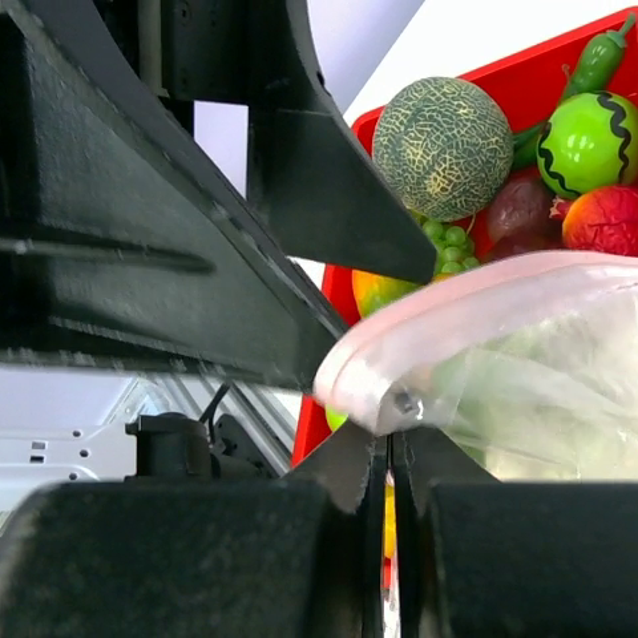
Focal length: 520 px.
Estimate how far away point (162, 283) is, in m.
0.105
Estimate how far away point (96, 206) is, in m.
0.102
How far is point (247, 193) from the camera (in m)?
0.200
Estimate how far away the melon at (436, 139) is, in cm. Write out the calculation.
True size: about 11.3 cm
Opposite edges: (394, 97), (493, 196)
Size in pixels = sqrt((493 - 394)^2 + (196 - 97)^2) = 140 px
Depth = focal length * true size / size in pixels = 520 * 11.3 / 140 = 42.0 cm
